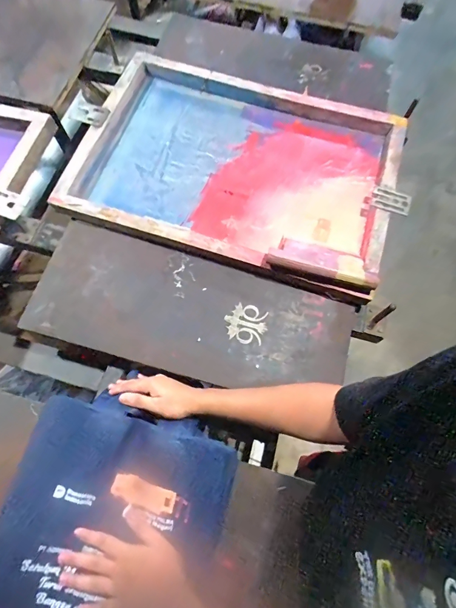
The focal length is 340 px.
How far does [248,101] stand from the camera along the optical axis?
2.661ft

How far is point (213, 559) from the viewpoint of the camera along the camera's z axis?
0.496m

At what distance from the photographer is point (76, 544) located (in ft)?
1.643

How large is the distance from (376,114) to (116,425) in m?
0.829

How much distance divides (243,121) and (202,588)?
87.6 cm

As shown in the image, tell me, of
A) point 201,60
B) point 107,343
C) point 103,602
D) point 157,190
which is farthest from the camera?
point 201,60

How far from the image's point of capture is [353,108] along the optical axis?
0.765 m

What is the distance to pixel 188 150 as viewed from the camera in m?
0.776

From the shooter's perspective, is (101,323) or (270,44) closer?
(101,323)

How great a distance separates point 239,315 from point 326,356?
0.580 ft

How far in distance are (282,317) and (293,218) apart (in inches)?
8.88

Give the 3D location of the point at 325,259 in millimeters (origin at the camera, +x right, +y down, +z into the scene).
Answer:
(178, -81, 626)

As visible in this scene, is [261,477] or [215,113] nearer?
[261,477]

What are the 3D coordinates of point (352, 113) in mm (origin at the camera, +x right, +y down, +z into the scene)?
(283, -434, 783)

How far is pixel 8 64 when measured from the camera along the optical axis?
0.885 m

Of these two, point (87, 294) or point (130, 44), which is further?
point (130, 44)

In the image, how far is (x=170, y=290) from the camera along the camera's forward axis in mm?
658

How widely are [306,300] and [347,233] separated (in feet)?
0.621

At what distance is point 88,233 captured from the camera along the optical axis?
2.278ft

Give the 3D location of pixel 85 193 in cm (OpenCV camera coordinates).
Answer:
(-29.6, -22.9, 71.5)

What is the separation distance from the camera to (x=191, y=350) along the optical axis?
63.7cm

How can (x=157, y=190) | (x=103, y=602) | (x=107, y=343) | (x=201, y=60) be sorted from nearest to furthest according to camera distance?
(x=103, y=602), (x=107, y=343), (x=157, y=190), (x=201, y=60)

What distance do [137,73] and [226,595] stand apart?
3.328ft
